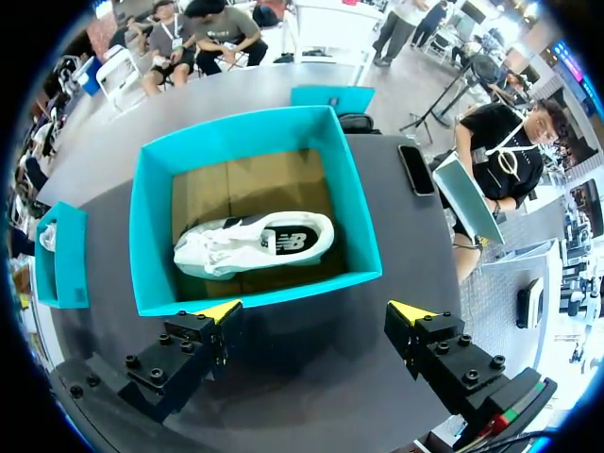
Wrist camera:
The camera depth at the white shoe is 277 mm.
In reality, the white shoe is 79 mm wide.
